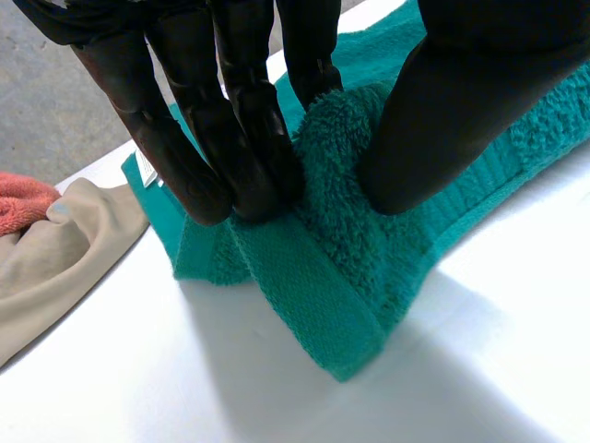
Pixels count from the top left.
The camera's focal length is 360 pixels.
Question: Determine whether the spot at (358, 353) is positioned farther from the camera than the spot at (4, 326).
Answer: no

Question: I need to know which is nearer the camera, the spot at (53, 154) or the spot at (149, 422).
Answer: Between the spot at (149, 422) and the spot at (53, 154), the nearer to the camera turns out to be the spot at (149, 422).

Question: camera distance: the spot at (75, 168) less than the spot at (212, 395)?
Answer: no

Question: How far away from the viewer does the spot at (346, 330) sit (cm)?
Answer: The camera sees the spot at (346, 330) at a depth of 11.2 cm.

